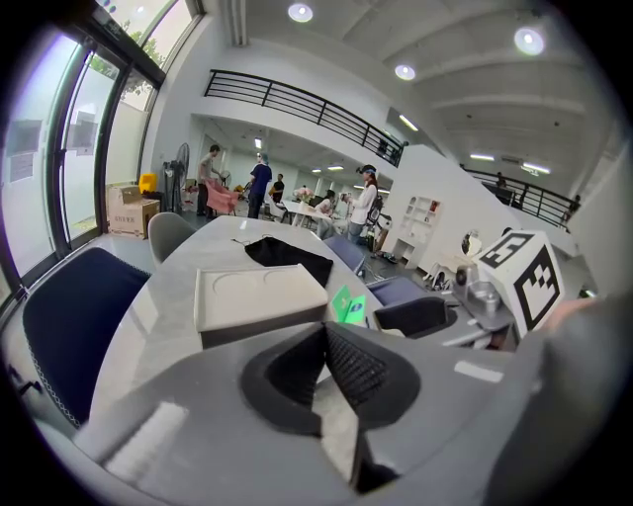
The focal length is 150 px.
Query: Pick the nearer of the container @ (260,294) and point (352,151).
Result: container @ (260,294)
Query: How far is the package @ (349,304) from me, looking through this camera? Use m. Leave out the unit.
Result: 0.159
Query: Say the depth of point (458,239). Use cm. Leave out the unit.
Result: 268.4
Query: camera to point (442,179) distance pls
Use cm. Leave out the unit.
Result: 300.5
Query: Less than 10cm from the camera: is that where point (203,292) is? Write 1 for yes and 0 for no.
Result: 0
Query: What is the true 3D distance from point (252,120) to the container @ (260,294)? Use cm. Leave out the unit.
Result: 400.4
